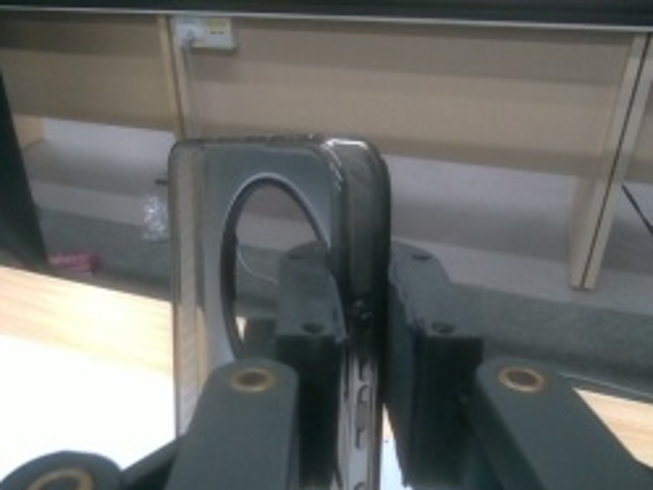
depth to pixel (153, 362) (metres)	0.40
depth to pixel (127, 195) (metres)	2.11
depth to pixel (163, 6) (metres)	1.15
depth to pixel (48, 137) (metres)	2.58
